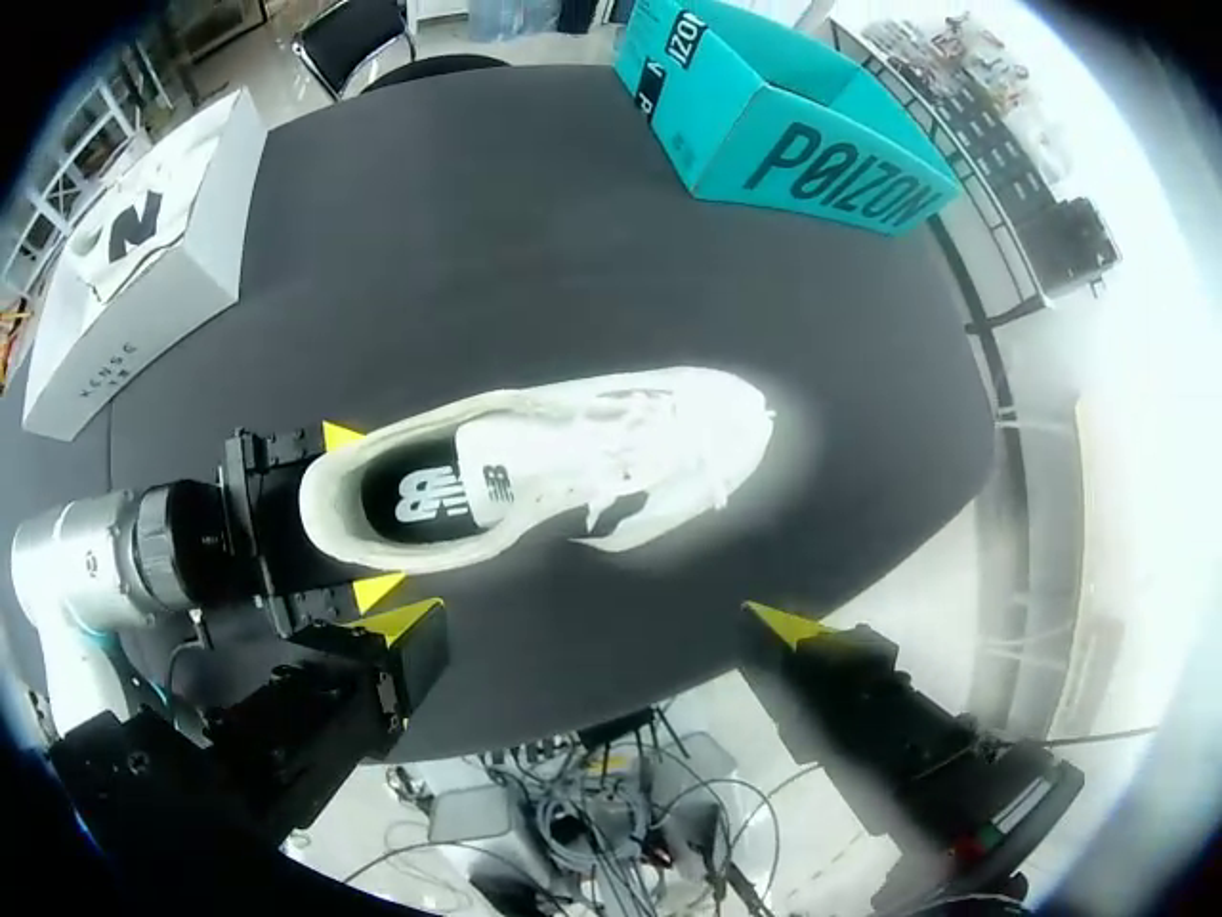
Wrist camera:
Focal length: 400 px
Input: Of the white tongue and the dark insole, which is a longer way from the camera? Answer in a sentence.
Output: I think the dark insole.
